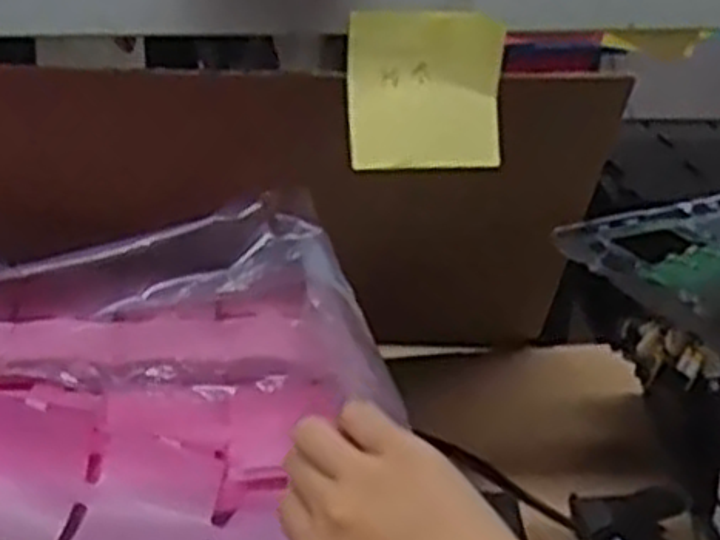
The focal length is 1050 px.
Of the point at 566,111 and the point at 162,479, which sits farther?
the point at 566,111

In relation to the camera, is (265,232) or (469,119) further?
(265,232)

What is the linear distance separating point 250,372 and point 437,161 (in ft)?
0.76

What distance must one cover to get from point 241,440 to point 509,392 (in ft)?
1.27

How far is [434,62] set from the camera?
52.1 centimetres

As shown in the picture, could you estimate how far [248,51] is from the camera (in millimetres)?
811

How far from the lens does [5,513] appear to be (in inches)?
24.50

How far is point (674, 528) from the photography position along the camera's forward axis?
31.07 inches

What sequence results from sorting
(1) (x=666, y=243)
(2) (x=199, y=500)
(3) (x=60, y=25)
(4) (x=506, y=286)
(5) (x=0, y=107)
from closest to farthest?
(3) (x=60, y=25)
(2) (x=199, y=500)
(5) (x=0, y=107)
(1) (x=666, y=243)
(4) (x=506, y=286)

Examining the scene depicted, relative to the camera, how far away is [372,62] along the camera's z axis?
1.675ft

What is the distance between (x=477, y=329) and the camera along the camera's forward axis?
1.05m

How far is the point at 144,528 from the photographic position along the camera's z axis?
615 millimetres

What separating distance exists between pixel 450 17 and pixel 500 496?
16.17 inches

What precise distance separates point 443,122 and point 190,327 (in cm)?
34.4

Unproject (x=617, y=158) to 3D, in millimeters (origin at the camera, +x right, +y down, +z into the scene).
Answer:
(275, -120, 1174)

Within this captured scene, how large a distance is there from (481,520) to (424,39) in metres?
0.23

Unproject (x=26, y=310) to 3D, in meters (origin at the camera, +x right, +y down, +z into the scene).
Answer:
(-0.259, 0.032, 0.799)

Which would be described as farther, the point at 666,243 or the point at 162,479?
the point at 666,243

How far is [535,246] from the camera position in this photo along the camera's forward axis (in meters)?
1.01

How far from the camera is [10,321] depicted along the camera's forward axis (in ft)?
2.62

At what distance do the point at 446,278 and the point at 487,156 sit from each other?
19.41 inches

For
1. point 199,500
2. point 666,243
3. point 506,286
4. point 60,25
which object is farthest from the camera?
point 506,286

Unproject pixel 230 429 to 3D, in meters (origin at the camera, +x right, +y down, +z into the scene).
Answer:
(-0.083, 0.103, 0.673)
